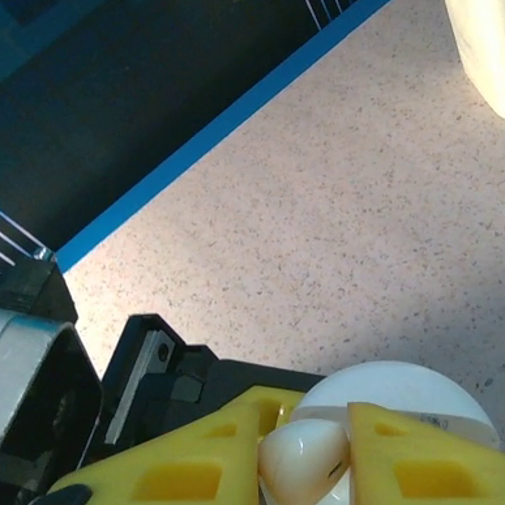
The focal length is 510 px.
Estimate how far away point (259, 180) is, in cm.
49.9
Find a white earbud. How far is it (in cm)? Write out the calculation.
Position in the image: (303, 457)
Edge pixels: (266, 499), (335, 422)
Span in the image = sqrt((335 - 266)^2 + (499 - 422)^2) = 103 px
Physical span: about 1.8 cm
Distance = focal length * physical span / span in the image = 510 * 1.8 / 103 = 8.9 cm
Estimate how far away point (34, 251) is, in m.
0.592
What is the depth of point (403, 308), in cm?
34.3
